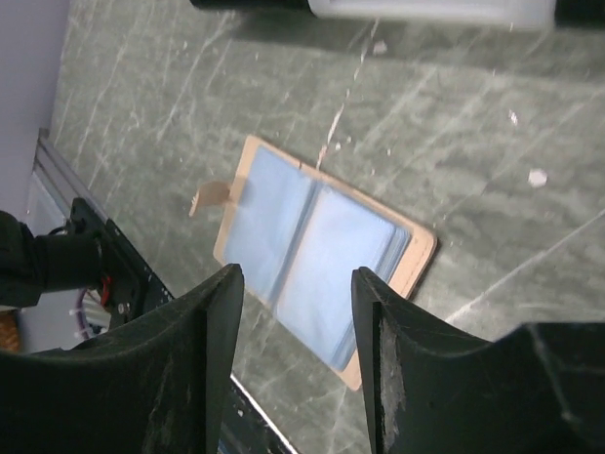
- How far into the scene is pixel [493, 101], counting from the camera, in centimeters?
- 17.8 cm
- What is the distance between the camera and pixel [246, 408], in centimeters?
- 29.5 cm
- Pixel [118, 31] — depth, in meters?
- 0.432 m
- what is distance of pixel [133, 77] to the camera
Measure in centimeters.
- 41.1 cm
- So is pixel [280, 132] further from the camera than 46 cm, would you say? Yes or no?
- no
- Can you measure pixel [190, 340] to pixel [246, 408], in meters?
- 0.240 m
